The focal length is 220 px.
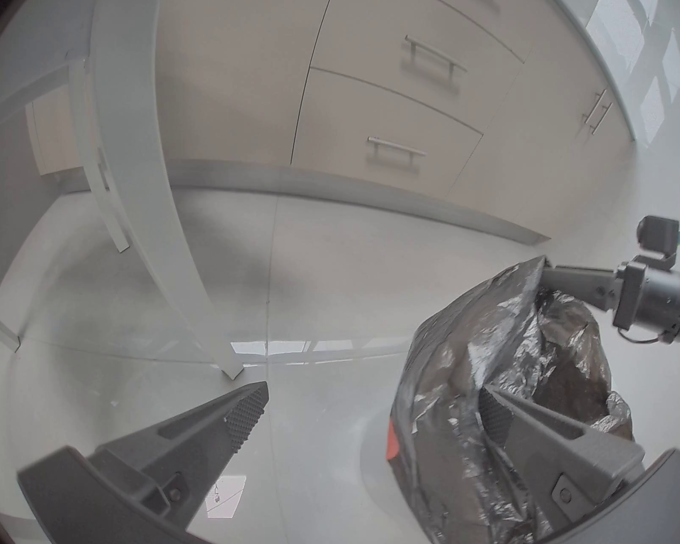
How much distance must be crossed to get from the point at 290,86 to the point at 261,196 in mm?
298

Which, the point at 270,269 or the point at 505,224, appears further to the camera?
the point at 505,224

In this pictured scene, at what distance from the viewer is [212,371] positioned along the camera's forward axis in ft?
0.939

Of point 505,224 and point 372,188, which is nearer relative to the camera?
point 372,188

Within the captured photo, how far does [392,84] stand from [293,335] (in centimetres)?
52.8

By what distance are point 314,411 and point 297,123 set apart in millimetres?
541

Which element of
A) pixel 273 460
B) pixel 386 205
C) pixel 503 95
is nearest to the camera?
pixel 273 460

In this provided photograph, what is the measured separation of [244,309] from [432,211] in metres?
0.664

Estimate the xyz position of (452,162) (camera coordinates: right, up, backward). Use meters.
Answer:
(0.301, 0.305, -0.516)

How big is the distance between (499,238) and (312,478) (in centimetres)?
108.6

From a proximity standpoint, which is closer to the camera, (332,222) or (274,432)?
(274,432)

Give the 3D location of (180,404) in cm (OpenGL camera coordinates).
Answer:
(-22.8, -18.0, -24.2)

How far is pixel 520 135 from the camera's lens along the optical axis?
0.438 meters

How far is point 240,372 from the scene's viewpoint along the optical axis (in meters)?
0.294

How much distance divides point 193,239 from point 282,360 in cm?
32.6

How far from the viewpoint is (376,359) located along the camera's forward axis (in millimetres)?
361

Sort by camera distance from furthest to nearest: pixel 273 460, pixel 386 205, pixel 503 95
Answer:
pixel 386 205 → pixel 503 95 → pixel 273 460

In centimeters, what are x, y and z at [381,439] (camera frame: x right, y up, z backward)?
(5.7, -25.1, -27.3)

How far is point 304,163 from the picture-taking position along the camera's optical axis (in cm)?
49.5

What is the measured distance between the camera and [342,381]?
0.325 m

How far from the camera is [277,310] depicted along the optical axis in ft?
1.244

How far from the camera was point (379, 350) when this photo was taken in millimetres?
374

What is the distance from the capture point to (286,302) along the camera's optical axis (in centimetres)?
39.5
